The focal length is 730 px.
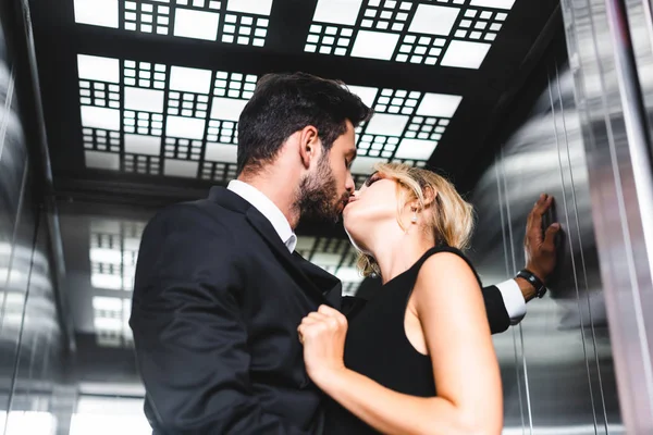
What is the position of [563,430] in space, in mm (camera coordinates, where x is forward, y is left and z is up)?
(2496, -811, -729)

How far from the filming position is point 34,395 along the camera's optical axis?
4.11 meters

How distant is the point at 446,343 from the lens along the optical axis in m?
1.63

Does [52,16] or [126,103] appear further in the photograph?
[126,103]

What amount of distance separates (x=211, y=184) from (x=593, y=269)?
2169 millimetres

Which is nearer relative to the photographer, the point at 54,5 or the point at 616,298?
the point at 616,298

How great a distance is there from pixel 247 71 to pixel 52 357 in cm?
303

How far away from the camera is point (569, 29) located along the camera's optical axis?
2.07 m

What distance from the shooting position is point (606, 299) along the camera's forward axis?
5.95ft

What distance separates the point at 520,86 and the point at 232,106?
1199mm

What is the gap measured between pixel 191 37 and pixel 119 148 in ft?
3.39

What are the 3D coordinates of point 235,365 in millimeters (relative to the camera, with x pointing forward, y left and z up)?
(1497, 187, -305)

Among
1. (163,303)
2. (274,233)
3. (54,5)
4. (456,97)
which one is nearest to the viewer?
(163,303)

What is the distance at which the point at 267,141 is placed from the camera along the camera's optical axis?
2160 millimetres

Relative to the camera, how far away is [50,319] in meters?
4.73

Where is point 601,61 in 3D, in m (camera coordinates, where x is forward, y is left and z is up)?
(1.91, -0.72, 0.41)

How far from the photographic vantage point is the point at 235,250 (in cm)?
167

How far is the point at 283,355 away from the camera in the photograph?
1.67m

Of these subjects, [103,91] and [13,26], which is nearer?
[13,26]

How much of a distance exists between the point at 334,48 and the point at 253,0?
0.37 meters

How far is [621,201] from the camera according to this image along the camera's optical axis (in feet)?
5.73

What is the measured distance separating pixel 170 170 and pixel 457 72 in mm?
1597

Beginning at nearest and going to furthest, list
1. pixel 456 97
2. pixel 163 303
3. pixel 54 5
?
pixel 163 303 → pixel 54 5 → pixel 456 97
